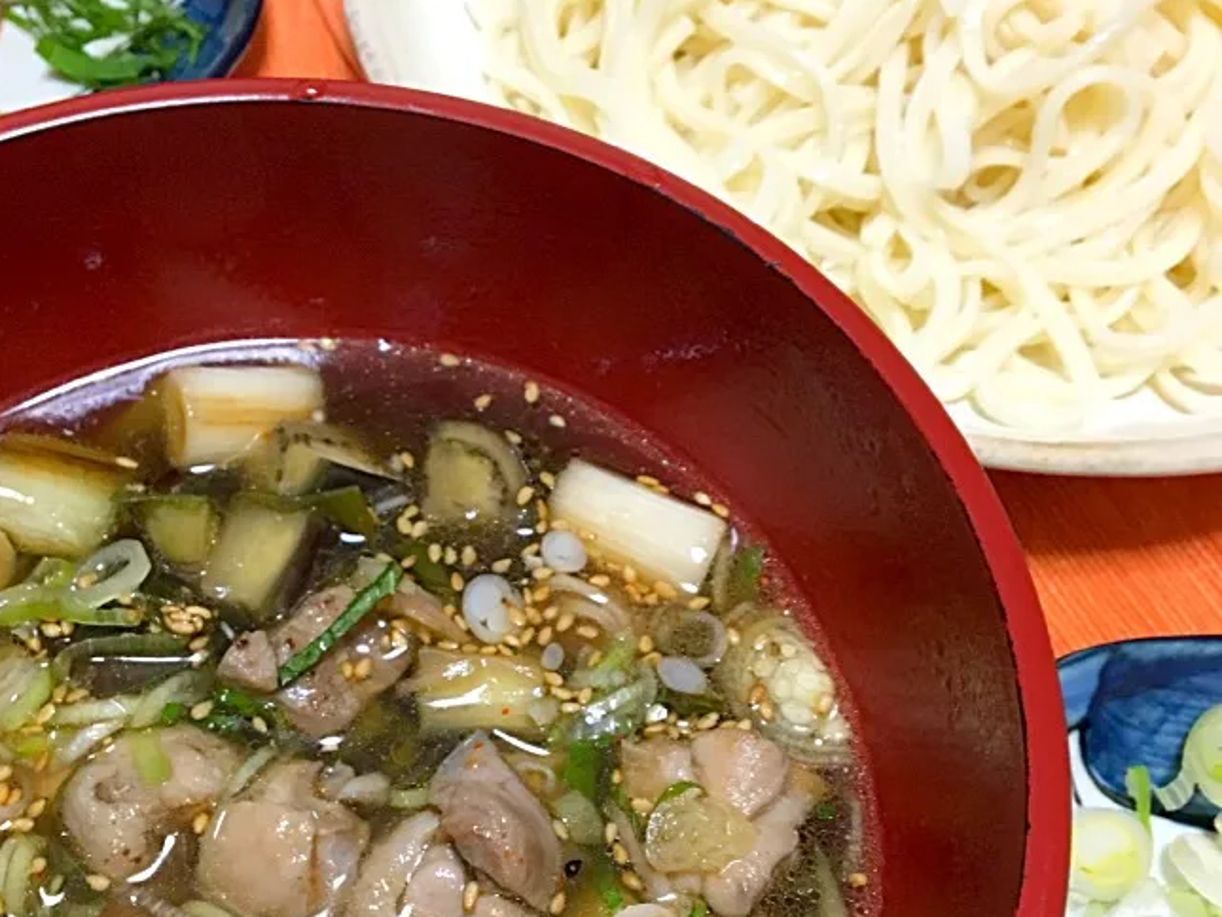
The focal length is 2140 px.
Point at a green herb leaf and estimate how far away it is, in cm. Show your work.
Position in the image: (341, 624)
Edges: (281, 683), (400, 567)
Apparent span = sqrt((400 - 281)^2 + (683 - 567)^2) = 166 px
Actual span: about 2.6 cm
Depth = focal length * actual span / apparent span = 2140 * 2.6 / 166 = 33.5 cm
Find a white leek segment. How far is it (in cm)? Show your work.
Position in the image: (637, 525)
Edges: (556, 484), (711, 561)
Apparent span = sqrt((711 - 556)^2 + (561 - 484)^2) = 173 px
Actual span: about 2.8 cm
Depth = focal length * actual span / apparent span = 2140 * 2.8 / 173 = 34.6 cm
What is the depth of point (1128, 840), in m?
0.339
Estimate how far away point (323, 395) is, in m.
0.359
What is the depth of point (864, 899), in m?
0.309
